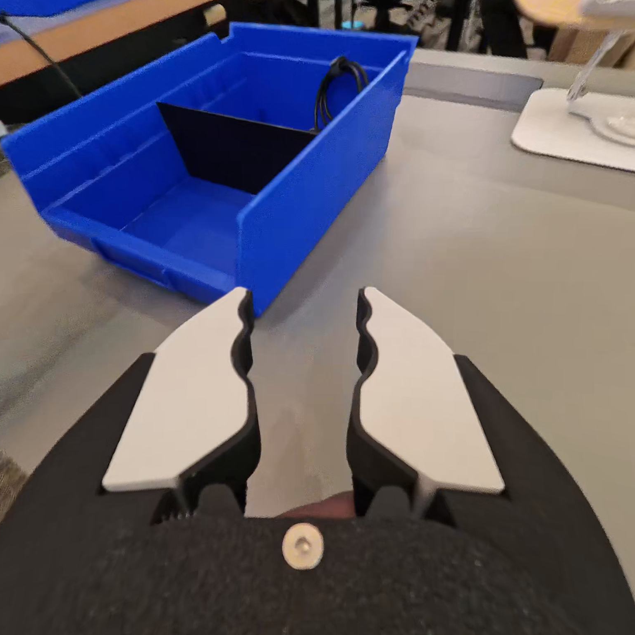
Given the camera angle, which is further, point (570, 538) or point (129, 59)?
point (129, 59)

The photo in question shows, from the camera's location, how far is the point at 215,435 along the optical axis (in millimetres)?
69

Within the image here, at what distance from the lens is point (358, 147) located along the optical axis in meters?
0.282

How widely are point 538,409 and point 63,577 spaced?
0.234 meters

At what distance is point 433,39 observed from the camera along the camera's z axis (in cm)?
240.2

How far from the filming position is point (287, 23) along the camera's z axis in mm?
2225

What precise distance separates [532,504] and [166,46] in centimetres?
79.8

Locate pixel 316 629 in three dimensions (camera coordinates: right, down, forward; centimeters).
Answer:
(0.0, 3.9, 4.2)

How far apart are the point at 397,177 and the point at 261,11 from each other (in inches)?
49.58

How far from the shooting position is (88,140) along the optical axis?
275 millimetres

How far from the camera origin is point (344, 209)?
32.9 centimetres

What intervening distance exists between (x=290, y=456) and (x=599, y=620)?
0.164 meters

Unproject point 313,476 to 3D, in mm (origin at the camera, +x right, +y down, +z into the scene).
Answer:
(-3, 90, 189)

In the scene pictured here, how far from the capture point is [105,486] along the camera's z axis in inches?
2.33

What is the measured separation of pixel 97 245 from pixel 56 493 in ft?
0.790

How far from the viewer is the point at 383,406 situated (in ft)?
0.253

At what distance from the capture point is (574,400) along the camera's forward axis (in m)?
0.209

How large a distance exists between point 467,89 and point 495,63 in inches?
4.30

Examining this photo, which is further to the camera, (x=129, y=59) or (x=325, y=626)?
(x=129, y=59)

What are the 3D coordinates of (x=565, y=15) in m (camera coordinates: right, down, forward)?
(0.198, -0.243, 0.274)

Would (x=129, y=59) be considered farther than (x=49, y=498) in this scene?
Yes
